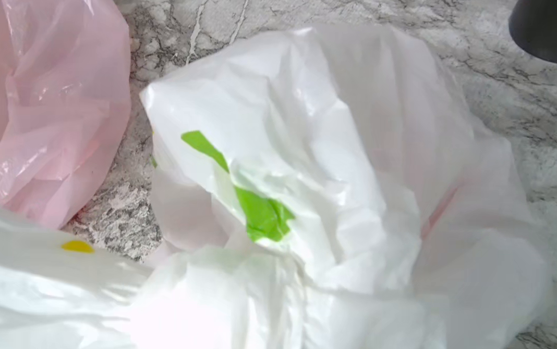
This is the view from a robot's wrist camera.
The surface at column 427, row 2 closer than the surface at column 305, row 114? No.
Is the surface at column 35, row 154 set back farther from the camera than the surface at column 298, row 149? Yes.
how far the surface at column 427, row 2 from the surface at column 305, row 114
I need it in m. About 0.362 m.
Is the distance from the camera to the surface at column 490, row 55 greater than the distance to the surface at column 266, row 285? Yes.
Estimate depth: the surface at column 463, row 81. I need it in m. About 0.340 m.
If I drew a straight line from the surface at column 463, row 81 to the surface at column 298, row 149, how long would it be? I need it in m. About 0.304 m.
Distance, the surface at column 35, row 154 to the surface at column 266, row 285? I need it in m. About 0.278 m.
